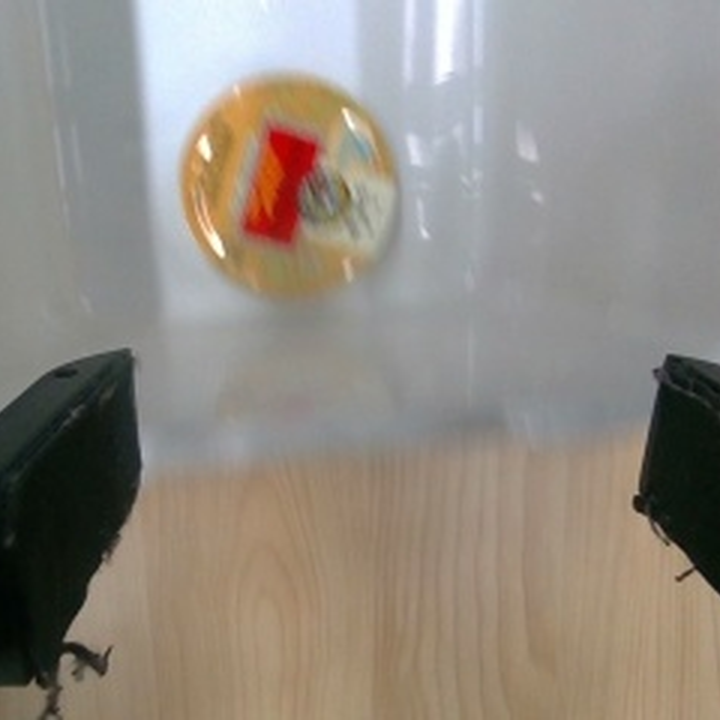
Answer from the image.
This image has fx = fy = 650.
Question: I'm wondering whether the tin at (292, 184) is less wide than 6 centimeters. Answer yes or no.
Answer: No

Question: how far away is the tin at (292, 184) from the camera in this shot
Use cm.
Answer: The depth is 22.7 centimeters.

